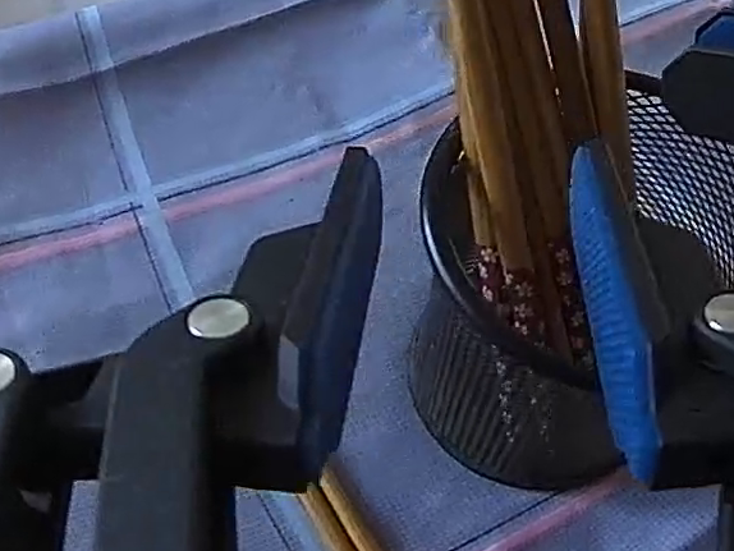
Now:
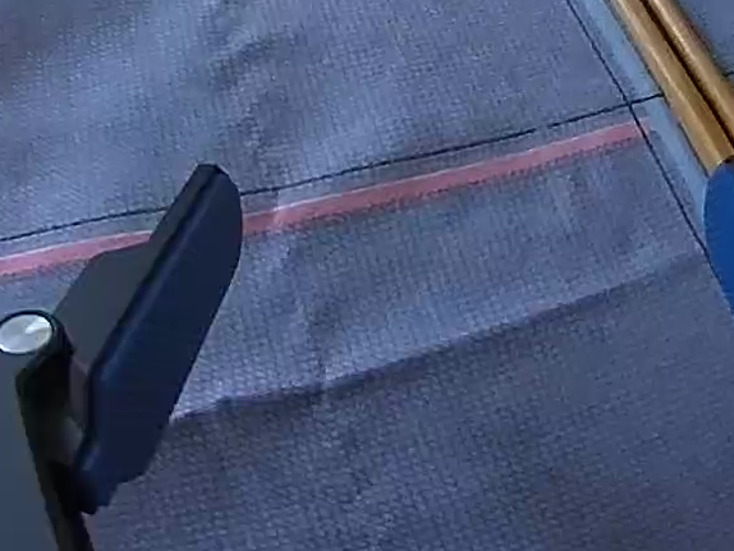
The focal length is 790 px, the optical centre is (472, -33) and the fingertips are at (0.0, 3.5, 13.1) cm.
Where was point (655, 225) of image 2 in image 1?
out of view
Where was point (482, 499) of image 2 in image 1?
out of view
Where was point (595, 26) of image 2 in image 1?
[294, 537]
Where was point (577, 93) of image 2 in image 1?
out of view
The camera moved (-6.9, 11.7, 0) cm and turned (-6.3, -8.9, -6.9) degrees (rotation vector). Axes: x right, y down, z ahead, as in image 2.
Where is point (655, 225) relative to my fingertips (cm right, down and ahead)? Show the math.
Match in image 1: out of view, so can't triangulate
Depth ≈ 15.8 cm
Right of the camera ≈ 3.9 cm
Down from the camera ≈ 5.5 cm
Offset = (right, down, depth) - fingertips = (3.9, 5.5, 15.8) - (0.0, 3.5, 13.1) = (3.9, 2.0, 2.7) cm
Would closing now pinch that exact spot? no
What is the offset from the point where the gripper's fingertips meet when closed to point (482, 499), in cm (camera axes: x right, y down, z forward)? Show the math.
Match in image 1: out of view, so can't triangulate
Depth ≈ 11.5 cm
Right of the camera ≈ 0.2 cm
Down from the camera ≈ 9.3 cm
Offset = (right, down, depth) - fingertips = (0.2, 9.3, 11.5) - (0.0, 3.5, 13.1) = (0.2, 5.8, -1.6) cm
Would closing now pinch that exact spot? no
